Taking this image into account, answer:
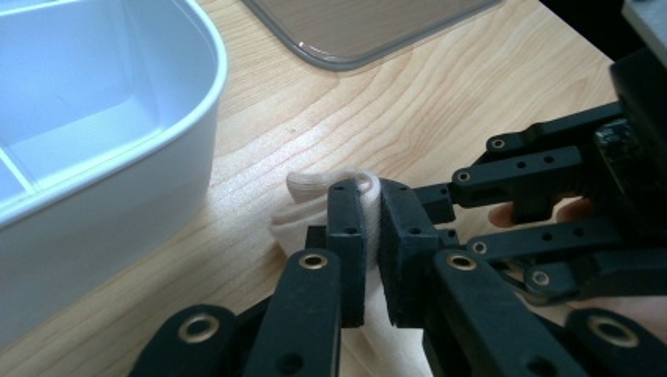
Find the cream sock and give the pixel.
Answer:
(315, 206)

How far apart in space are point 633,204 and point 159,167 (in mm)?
146

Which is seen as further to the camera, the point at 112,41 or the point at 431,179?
the point at 431,179

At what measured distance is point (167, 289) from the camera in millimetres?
135

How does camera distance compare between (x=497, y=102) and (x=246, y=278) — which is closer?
(x=246, y=278)

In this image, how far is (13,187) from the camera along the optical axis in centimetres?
13.2

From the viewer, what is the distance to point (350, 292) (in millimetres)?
75

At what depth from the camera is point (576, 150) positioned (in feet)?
0.45

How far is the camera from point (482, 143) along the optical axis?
0.788 ft

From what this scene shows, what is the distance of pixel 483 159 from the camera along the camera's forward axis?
6.18 inches

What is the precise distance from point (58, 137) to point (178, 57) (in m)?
0.07

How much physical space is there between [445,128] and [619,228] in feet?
0.44

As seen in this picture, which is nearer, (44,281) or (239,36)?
(44,281)

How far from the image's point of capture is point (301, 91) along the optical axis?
208 mm

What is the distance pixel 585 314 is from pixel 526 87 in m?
0.29

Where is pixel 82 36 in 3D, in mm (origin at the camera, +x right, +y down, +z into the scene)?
(-93, -57, 126)

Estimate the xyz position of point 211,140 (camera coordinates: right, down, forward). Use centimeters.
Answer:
(-3.9, -1.6, 11.0)

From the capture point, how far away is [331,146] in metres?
0.20
